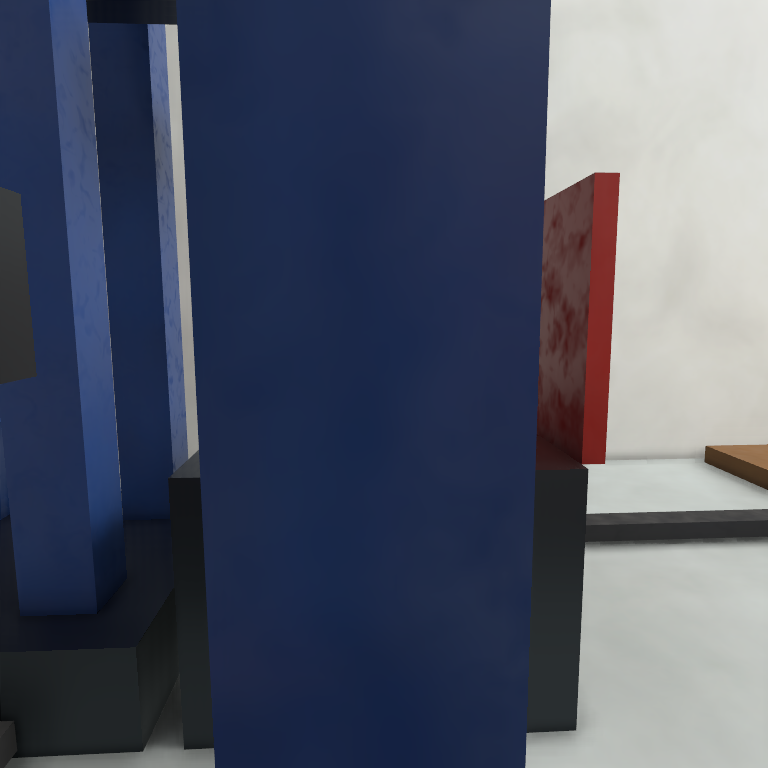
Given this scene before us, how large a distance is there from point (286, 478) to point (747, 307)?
2.228m

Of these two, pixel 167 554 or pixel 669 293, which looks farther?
pixel 669 293

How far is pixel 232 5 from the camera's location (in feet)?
0.483

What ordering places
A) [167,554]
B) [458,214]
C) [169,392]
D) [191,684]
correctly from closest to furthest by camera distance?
1. [458,214]
2. [191,684]
3. [167,554]
4. [169,392]

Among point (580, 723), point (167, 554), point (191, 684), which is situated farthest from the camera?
point (167, 554)

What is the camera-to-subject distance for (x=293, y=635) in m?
0.172

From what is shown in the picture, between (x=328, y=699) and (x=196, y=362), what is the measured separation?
0.113 metres

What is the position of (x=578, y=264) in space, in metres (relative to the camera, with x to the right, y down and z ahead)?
(0.244, -0.150, 0.699)

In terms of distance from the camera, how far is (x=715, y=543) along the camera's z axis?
1294mm

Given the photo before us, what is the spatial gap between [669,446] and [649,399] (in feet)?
0.629

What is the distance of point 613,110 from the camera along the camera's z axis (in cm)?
183.4

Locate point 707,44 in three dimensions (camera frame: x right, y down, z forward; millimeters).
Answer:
(1057, -1109, 1823)

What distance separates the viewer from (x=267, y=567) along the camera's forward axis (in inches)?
6.64

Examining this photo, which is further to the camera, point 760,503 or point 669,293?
point 669,293

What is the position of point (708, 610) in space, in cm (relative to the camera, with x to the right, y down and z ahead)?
(58.7, 41.0, 100.9)

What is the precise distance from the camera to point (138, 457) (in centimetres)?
106.5

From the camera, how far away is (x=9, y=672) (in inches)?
26.35

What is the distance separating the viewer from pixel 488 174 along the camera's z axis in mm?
157

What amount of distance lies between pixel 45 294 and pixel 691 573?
49.28 inches

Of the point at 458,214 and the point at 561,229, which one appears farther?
the point at 561,229

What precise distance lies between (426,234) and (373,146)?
2.8 cm

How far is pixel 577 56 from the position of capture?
180.4 cm

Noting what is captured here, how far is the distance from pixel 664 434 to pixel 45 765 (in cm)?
195.5
